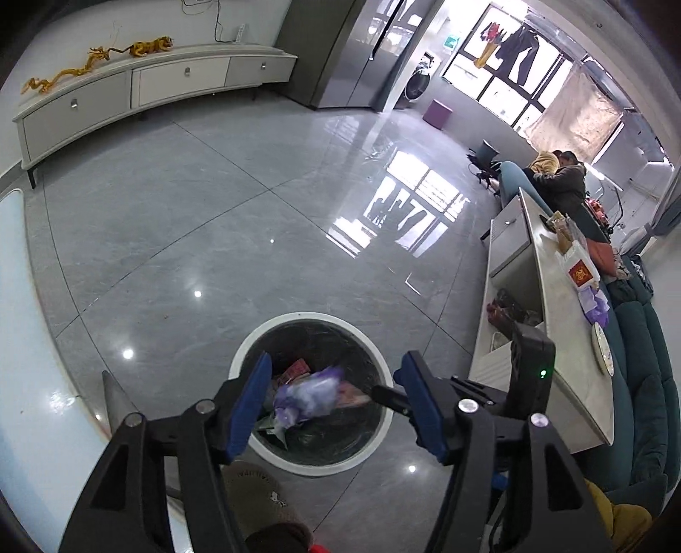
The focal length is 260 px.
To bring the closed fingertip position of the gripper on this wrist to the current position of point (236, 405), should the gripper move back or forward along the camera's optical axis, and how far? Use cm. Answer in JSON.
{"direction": "back", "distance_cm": 5.1}

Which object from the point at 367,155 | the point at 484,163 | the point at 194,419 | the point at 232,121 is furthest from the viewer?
the point at 484,163

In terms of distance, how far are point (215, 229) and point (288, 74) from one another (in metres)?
1.52

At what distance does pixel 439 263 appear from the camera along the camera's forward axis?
1.10 metres

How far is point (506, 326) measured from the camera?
76.2 centimetres

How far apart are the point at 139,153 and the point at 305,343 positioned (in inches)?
44.79

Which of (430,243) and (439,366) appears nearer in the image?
(439,366)

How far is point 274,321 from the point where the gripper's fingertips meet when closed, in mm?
272

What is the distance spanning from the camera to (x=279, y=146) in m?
1.16

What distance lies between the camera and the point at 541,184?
5.195 ft

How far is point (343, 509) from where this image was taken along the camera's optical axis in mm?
457

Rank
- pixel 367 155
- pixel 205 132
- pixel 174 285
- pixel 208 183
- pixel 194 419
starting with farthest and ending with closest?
pixel 367 155, pixel 205 132, pixel 208 183, pixel 174 285, pixel 194 419

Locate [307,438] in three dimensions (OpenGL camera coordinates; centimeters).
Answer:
(-5.9, -31.0, -46.7)

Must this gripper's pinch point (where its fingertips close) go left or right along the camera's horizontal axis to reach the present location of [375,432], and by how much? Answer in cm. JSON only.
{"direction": "right", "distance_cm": 5.9}

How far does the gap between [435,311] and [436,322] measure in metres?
0.05

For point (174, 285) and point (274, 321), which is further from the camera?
point (174, 285)

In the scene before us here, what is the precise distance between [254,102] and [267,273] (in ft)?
4.70

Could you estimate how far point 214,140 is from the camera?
101.6 cm

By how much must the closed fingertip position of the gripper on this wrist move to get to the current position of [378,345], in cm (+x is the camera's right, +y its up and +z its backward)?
(12.2, -13.9, -62.2)

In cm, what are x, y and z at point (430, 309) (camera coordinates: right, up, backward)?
(34.4, -8.6, -92.1)

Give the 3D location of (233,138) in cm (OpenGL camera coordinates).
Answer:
(-51.5, 73.5, -107.3)

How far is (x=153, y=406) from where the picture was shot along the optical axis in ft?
1.42

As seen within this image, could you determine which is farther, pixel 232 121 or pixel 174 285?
pixel 232 121

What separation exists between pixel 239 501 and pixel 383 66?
107.53 inches

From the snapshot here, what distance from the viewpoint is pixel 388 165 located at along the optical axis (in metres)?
1.48

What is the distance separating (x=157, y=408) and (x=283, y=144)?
1256mm

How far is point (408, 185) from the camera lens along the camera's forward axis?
1426 millimetres
